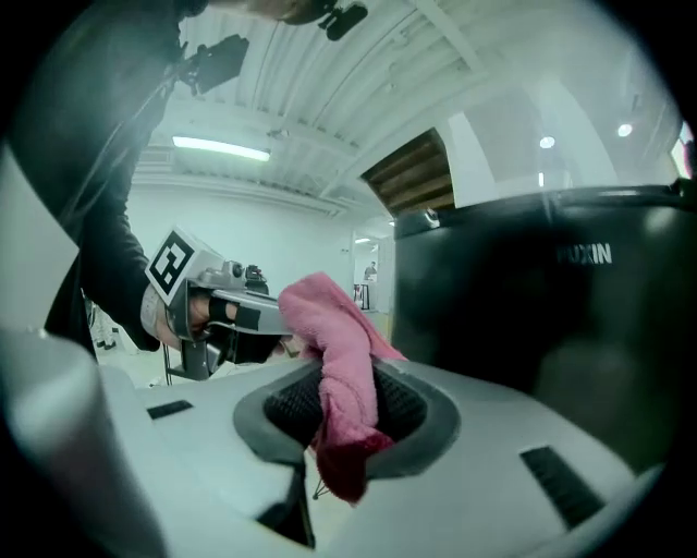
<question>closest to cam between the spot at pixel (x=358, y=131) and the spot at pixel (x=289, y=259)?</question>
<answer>The spot at pixel (x=358, y=131)</answer>
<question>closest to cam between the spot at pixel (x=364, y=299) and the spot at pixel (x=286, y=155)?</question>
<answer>The spot at pixel (x=286, y=155)</answer>
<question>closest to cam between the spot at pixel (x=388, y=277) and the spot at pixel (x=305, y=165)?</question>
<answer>The spot at pixel (x=305, y=165)</answer>
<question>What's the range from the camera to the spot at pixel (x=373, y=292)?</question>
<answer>About 4.72m</answer>
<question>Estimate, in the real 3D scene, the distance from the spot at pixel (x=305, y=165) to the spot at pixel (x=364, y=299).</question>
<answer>About 3.61m</answer>
